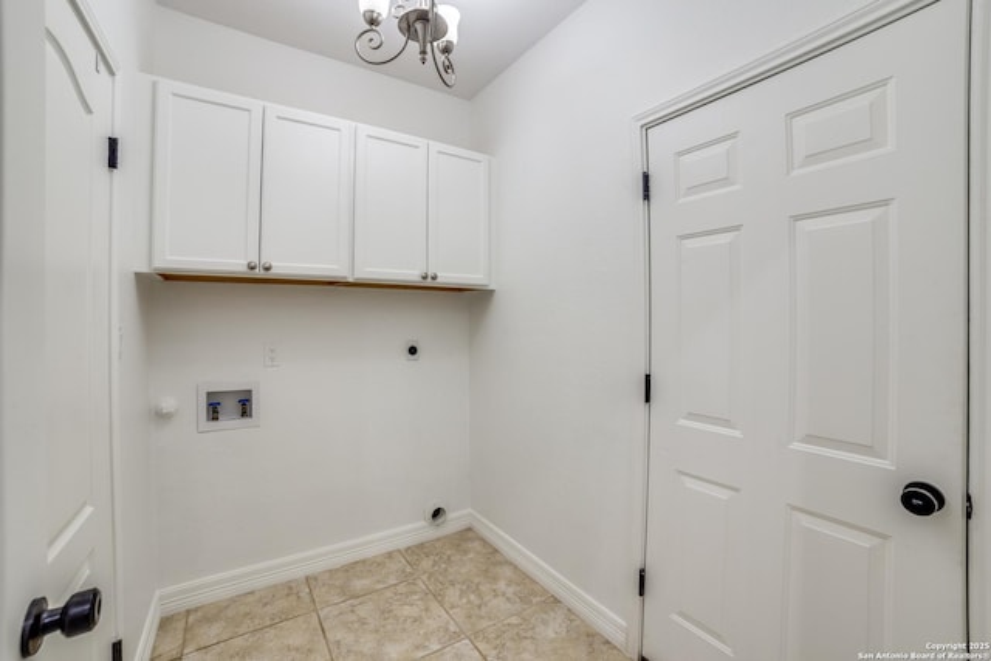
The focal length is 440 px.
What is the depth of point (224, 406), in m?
2.18
